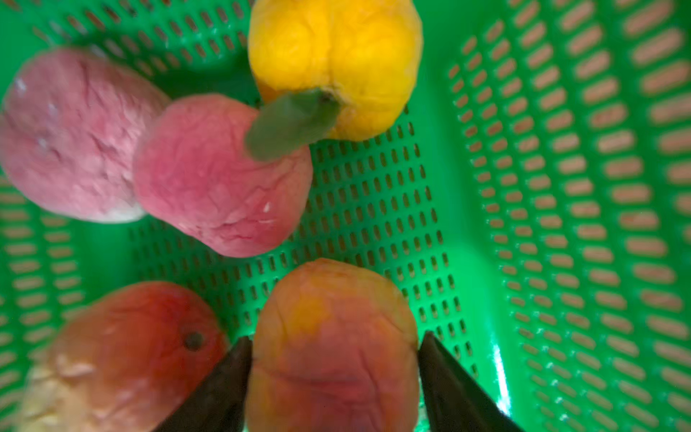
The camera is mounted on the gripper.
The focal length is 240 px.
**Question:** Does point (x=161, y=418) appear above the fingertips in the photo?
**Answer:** No.

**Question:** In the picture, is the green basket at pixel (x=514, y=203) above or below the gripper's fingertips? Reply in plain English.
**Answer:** In the picture, the green basket at pixel (x=514, y=203) is above the gripper's fingertips.

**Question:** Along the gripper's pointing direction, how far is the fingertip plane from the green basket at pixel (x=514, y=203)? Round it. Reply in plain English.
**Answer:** Roughly 0.04 meters ahead of the tips.

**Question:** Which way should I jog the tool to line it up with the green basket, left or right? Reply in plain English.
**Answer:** Right, as far as I can tell.

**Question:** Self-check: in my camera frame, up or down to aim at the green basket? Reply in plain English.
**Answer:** That's a move up.

